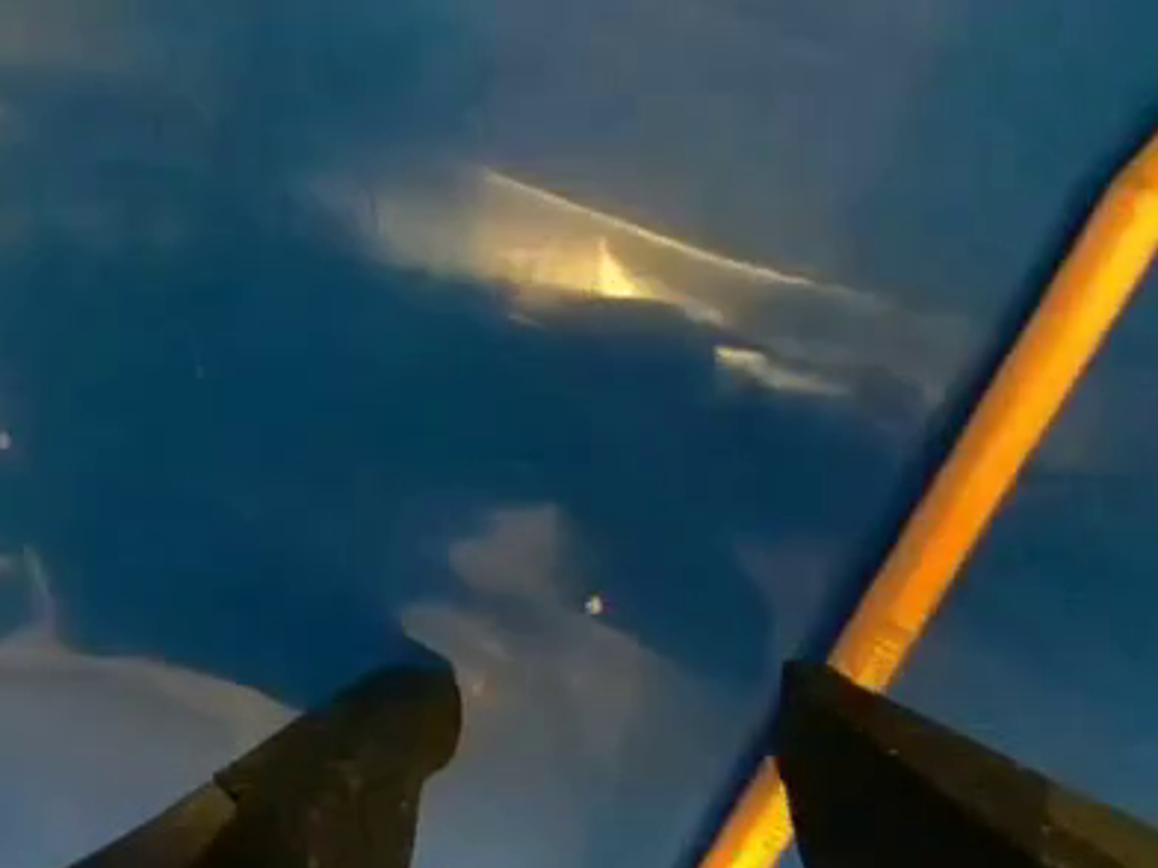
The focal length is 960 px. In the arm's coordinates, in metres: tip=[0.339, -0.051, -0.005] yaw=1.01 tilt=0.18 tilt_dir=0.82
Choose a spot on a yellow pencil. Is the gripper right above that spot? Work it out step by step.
Yellow pencil: at (1135, 217)
Where the gripper would land: (596, 676)
Error right in the image ≈ 0.056 m
Error up in the image ≈ 0.052 m
Image right, in the arm's axes = (cos(yaw), sin(yaw)) = (cos(1.01), sin(1.01)) = (0.532, 0.847)
Image up, in the arm's axes = (-sin(yaw), cos(yaw)) = (-0.847, 0.532)
Move = error right × image right + error up × image up = 0.056 × (0.532, 0.847) + 0.052 × (-0.847, 0.532) = (-0.014, 0.075) m
New position = tip + move = (0.339, -0.051) + (-0.014, 0.075) = (0.325, 0.024) m
Distance to move = √((-0.014)² + 0.075²) = 0.076 m
Lined up (within 0.02 m)? 0.076 ≥ 0.02, so no
